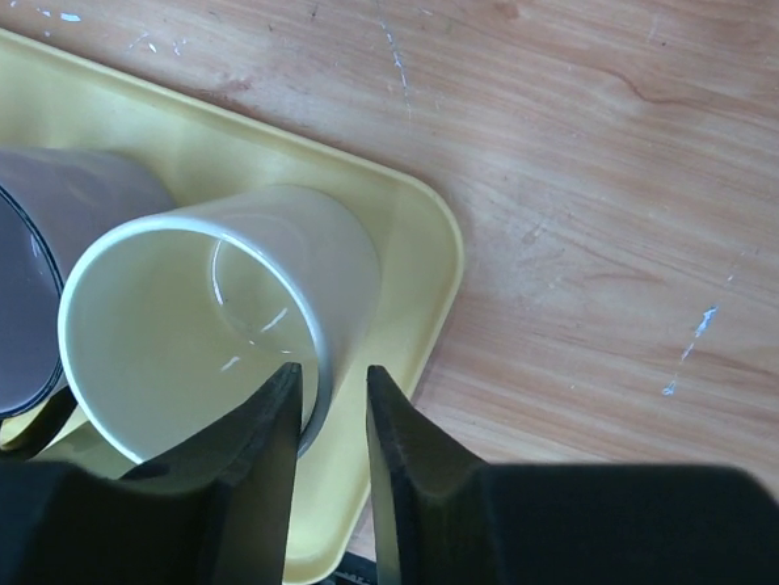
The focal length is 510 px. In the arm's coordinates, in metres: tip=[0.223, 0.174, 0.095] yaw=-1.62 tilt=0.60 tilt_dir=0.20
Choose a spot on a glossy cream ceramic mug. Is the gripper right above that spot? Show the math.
Glossy cream ceramic mug: pixel (185, 307)
Spot straight below the gripper: (333, 378)
Error right in the picture ≈ -0.066 m
Error up in the picture ≈ 0.007 m
Picture right, in the arm's axes = (cos(yaw), sin(yaw)) = (cos(-1.62), sin(-1.62)) = (-0.049, -0.999)
Picture up, in the arm's axes = (-sin(yaw), cos(yaw)) = (0.999, -0.049)
Move = error right · picture right + error up · picture up = -0.066 · (-0.049, -0.999) + 0.007 · (0.999, -0.049) = (0.010, 0.066) m
Goal = tip + move = (0.223, 0.174) + (0.010, 0.066) = (0.233, 0.240) m
Distance to move = √(0.010² + 0.066²) = 0.067 m
Lined up (within 0.02 m)? 0.067 ≥ 0.02, so no
